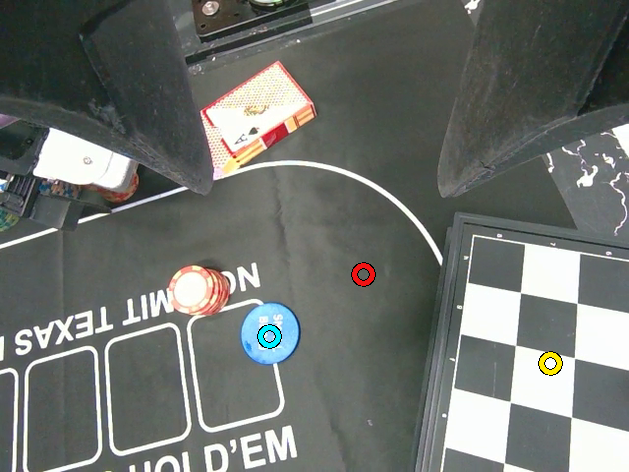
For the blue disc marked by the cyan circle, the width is 5 cm.
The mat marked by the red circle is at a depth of 32 cm.
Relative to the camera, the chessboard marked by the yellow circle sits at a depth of 25 cm.
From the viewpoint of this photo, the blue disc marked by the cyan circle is 31 cm away.
